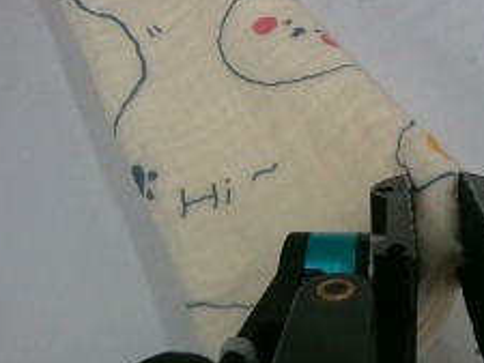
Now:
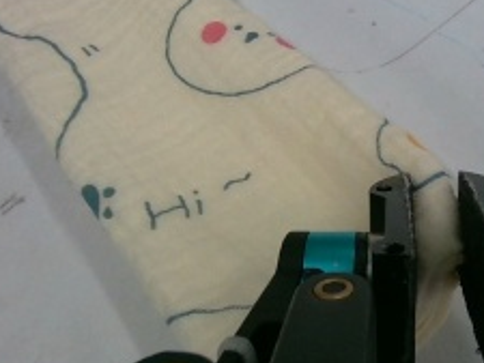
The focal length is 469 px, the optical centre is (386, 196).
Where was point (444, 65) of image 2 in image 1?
out of view
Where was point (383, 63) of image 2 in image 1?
out of view
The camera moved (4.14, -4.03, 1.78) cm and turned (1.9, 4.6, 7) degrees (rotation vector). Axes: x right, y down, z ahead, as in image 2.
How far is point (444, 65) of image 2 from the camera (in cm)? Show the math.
Match in image 1: out of view, so can't triangulate
Depth by eye: about 14.7 cm
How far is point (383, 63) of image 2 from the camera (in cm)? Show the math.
Match in image 1: out of view, so can't triangulate
Depth by eye: about 15.0 cm
